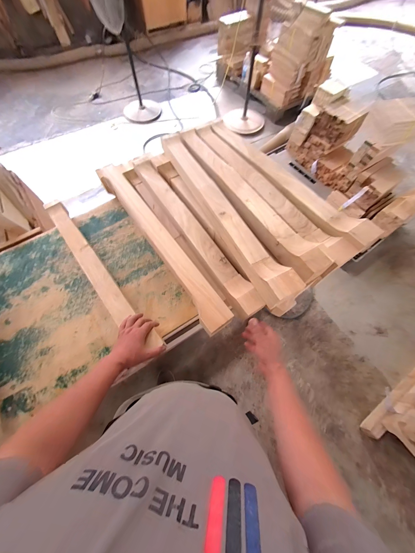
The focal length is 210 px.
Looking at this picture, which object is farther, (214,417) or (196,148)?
(196,148)

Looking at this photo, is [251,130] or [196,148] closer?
[196,148]

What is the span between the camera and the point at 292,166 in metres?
2.018

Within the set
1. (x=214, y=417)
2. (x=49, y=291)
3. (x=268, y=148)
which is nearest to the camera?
(x=214, y=417)

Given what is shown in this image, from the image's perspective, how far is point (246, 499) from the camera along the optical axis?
0.213 metres

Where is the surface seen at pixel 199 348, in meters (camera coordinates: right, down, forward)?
(-0.055, 0.488, 1.441)

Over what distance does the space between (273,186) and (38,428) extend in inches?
31.50

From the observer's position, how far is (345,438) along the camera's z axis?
4.194 ft

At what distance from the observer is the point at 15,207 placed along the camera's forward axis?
3.459 feet

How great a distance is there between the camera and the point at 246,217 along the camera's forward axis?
639 millimetres

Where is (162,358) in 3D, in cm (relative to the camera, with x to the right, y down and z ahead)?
(-29.3, 53.6, 139.4)

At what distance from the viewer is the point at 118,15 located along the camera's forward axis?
5.751 feet

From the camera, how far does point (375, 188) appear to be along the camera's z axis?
62.37 inches

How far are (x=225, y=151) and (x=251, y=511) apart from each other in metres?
0.869

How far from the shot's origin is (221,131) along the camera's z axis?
80.8 centimetres

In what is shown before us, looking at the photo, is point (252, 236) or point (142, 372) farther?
point (142, 372)

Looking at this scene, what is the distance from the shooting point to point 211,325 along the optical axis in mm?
592

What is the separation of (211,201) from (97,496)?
0.649 metres

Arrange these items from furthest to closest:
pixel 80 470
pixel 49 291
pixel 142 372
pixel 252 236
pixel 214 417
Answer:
1. pixel 142 372
2. pixel 49 291
3. pixel 252 236
4. pixel 214 417
5. pixel 80 470

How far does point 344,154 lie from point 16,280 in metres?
2.258

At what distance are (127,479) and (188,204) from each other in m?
0.713

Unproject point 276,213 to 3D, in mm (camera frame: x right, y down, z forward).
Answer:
(203, -185, 632)

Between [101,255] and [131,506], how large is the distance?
2.539 feet
